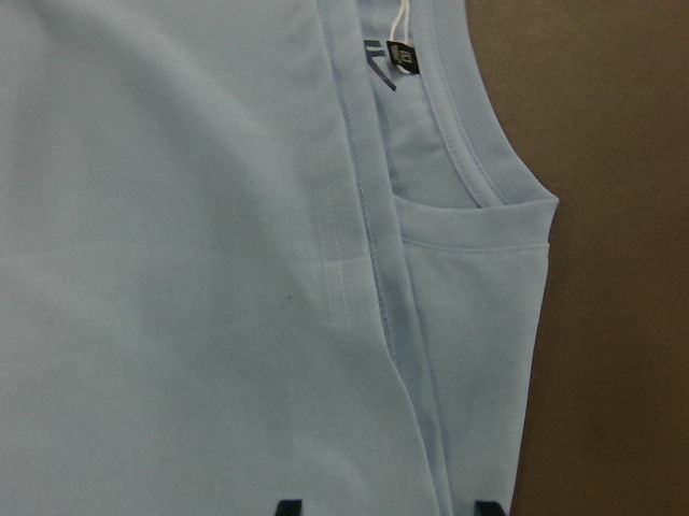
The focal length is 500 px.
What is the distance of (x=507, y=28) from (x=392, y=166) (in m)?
0.081

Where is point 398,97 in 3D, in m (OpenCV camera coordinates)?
(0.024, -0.073, 0.227)

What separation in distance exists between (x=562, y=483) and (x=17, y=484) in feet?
0.765

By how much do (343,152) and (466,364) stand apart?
0.107 meters

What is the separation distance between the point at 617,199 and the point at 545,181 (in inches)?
1.09

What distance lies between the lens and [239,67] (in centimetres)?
25.3

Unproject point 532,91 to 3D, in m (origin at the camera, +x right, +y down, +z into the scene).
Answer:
(0.080, -0.071, 0.214)

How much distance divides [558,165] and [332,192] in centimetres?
9.5

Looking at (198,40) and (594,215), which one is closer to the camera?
(594,215)

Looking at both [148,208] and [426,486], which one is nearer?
[426,486]

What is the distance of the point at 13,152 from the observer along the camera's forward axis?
277 mm

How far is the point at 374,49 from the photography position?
9.30 inches

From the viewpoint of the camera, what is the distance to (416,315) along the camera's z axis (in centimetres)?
20.2

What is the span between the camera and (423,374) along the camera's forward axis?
195 mm

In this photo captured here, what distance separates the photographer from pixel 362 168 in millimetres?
223

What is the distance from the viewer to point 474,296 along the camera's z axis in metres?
0.198

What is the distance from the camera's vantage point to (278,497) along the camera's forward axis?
0.197 metres

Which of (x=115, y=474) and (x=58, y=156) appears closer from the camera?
(x=115, y=474)

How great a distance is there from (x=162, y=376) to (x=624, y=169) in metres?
0.213

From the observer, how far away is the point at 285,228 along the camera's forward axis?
0.734 ft

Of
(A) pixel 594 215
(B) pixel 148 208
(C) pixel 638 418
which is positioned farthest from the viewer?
(B) pixel 148 208

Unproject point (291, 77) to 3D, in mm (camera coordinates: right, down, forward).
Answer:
(-27, -88, 244)

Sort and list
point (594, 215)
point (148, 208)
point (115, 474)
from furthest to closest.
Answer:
point (148, 208) > point (115, 474) > point (594, 215)
